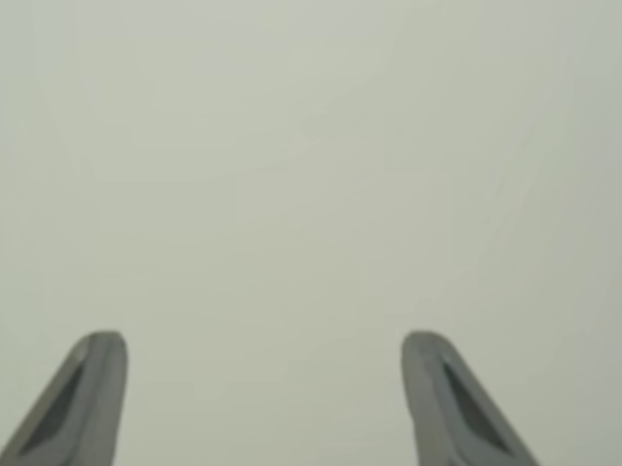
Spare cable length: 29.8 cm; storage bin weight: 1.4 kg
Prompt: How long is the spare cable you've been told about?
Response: The spare cable is 29.8 cm long.

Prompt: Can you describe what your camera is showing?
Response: I see two grey gripper fingers at the bottom left and bottom right, in front of a plain, pale greenish-grey surface with nothing else on it.

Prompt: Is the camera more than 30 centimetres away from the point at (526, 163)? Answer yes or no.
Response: yes

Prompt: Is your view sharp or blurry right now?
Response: It's rather blurry, with soft edges and no fine detail visible.

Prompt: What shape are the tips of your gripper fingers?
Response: The tips are rounded, on fingers that taper toward the ends.

